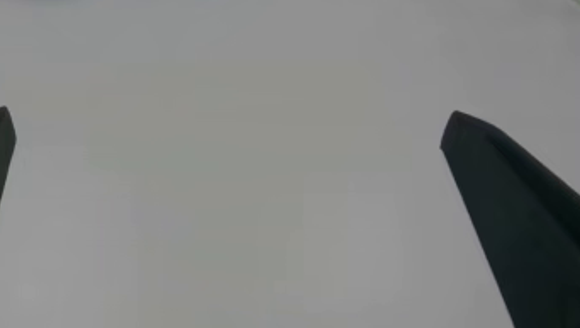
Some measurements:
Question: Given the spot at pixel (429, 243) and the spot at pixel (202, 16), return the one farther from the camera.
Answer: spot at pixel (202, 16)

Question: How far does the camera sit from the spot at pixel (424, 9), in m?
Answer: 0.469

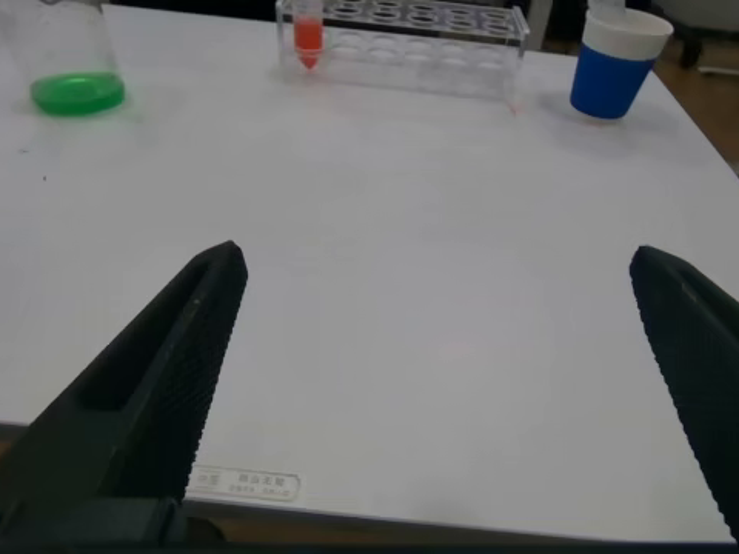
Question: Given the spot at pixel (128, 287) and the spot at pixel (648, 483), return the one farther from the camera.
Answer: spot at pixel (128, 287)

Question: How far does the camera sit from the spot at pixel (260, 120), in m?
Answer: 0.454

